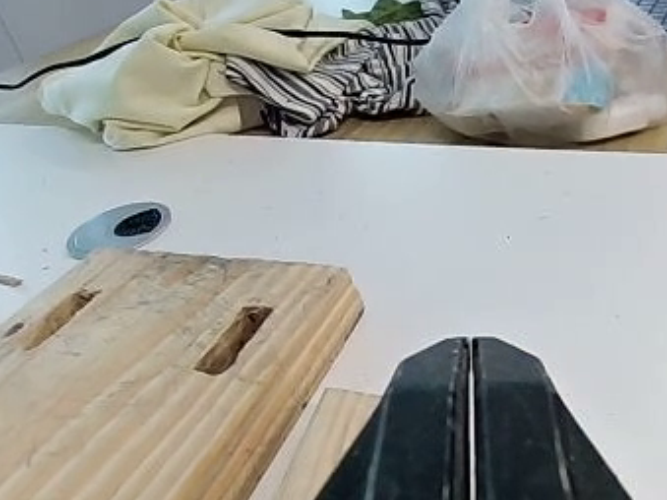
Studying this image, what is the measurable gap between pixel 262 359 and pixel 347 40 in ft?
1.237

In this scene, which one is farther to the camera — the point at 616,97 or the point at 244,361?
the point at 616,97

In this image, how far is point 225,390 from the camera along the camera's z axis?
8.31 inches

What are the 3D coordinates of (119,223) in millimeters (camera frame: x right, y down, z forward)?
(-123, -13, 396)

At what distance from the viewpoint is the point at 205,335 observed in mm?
239

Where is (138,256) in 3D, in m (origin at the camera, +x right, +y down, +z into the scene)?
(-0.087, 0.005, 0.301)

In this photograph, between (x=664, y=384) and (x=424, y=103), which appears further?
(x=424, y=103)

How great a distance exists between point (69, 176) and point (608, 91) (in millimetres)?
369

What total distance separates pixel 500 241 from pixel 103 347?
178 mm

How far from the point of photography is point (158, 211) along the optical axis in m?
0.398

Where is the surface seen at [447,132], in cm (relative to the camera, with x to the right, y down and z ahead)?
(8.3, -8.5, 44.0)

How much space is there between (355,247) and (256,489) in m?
0.147

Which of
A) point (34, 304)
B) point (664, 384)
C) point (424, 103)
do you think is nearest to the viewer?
point (664, 384)

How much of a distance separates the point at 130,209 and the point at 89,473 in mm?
238

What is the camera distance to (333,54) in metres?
0.533

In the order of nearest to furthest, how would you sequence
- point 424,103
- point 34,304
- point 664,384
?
1. point 664,384
2. point 34,304
3. point 424,103

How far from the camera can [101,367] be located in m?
0.237

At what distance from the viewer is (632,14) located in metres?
0.390

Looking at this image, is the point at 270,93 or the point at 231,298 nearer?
the point at 231,298

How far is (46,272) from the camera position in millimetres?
363

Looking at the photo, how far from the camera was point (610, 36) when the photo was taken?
381mm

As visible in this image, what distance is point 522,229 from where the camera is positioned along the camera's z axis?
0.294m

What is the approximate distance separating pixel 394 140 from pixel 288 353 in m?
0.269
